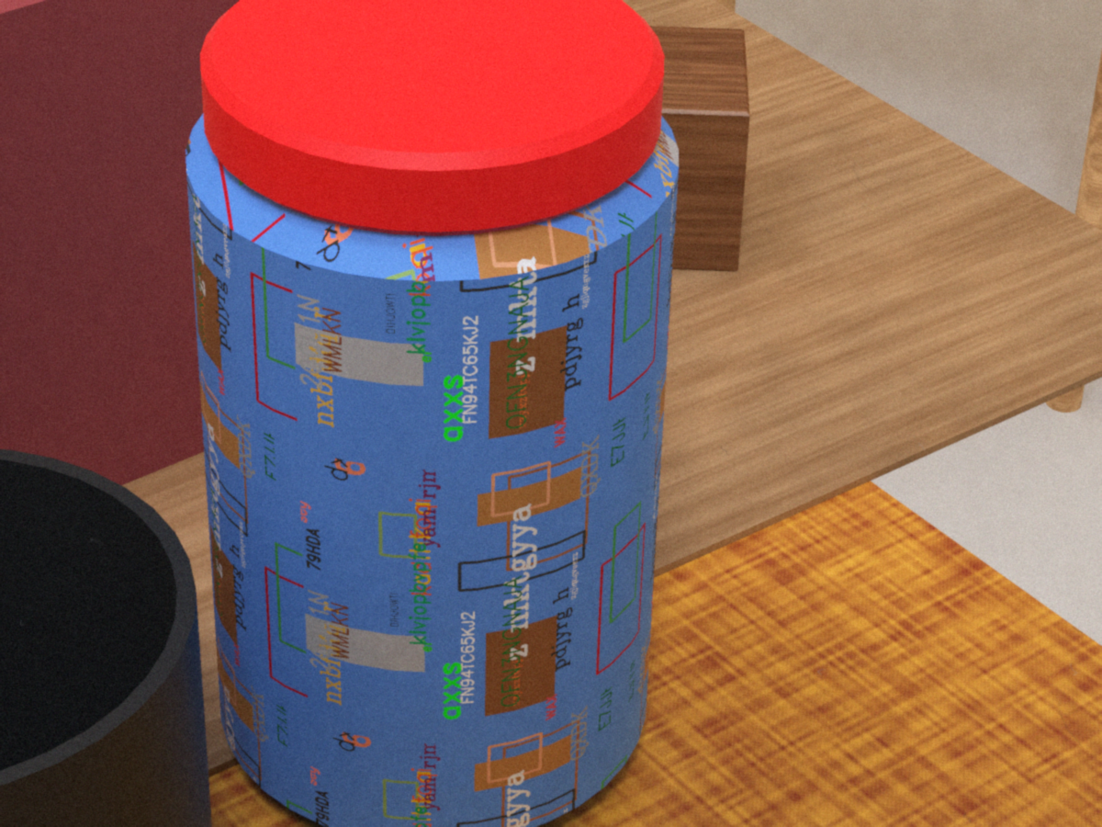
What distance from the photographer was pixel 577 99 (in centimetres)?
42.3

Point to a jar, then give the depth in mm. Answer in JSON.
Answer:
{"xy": [432, 397], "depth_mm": 427}

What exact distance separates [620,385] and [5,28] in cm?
14.9

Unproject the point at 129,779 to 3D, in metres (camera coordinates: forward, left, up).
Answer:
(0.403, 0.064, -0.056)

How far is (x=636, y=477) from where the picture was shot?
0.463 m

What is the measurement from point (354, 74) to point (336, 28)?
17 mm

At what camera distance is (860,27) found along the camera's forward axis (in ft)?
8.452

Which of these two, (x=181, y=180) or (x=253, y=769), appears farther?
(x=181, y=180)

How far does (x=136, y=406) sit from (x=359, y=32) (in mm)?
159

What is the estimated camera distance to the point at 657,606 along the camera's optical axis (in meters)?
0.556

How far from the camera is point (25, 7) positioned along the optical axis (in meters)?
0.507

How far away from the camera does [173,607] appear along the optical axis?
0.435m

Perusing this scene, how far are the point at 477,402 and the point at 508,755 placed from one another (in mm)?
79

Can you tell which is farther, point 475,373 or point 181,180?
point 181,180

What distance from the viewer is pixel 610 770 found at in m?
0.498

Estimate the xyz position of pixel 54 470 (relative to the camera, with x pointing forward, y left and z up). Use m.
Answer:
(0.448, 0.084, -0.010)

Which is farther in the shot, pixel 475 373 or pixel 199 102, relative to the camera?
pixel 199 102

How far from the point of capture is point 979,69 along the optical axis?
8.234 ft
